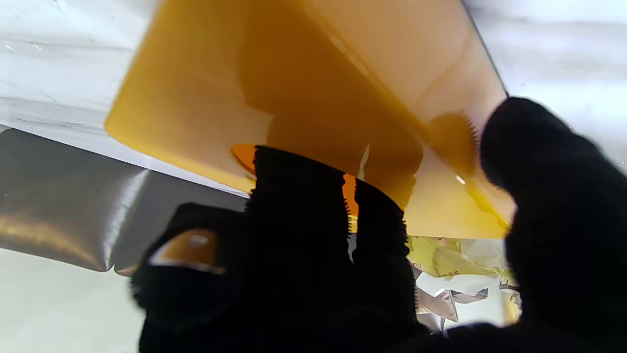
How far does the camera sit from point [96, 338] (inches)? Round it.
16 inches.
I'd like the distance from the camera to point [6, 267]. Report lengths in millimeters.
372 millimeters.
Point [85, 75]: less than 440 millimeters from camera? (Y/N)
Y.
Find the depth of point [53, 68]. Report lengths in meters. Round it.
0.22 meters.
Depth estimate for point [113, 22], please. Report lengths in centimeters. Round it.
15 centimeters.
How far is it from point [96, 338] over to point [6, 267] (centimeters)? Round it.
16 centimeters.
